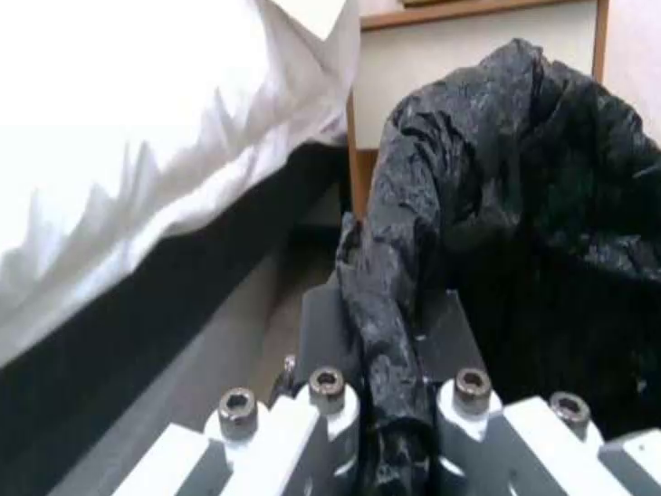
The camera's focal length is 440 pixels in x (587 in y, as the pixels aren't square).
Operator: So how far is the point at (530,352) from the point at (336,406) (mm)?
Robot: 122
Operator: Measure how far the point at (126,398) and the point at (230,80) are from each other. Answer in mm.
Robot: 265
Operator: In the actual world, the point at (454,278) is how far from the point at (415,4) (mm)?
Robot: 663
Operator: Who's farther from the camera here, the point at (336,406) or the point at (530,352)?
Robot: point at (530,352)
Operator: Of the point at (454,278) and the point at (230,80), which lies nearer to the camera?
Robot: point at (454,278)
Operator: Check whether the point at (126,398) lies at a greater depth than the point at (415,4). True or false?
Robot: false
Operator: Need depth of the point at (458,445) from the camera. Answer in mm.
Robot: 89
